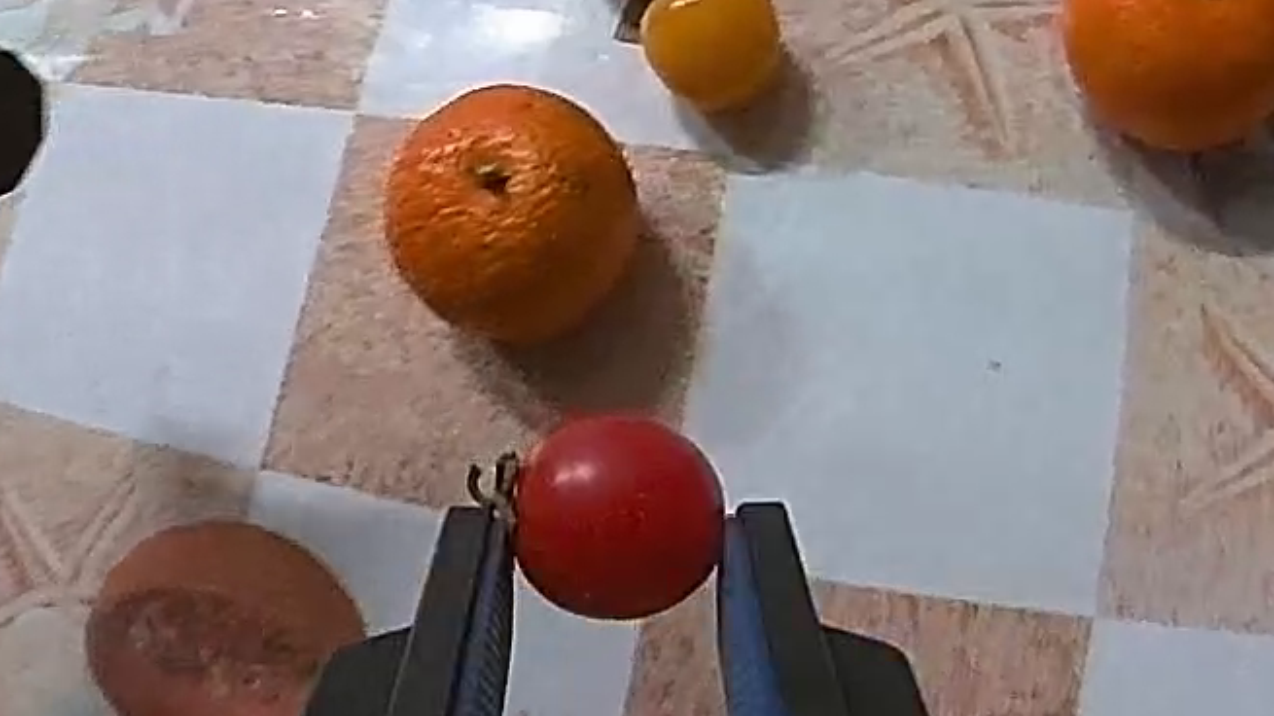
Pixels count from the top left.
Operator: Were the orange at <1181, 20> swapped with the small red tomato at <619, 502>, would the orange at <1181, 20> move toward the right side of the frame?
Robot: no
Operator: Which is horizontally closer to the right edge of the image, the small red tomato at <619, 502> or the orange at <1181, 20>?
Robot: the orange
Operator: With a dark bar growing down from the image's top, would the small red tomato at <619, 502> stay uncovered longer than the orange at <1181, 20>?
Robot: yes
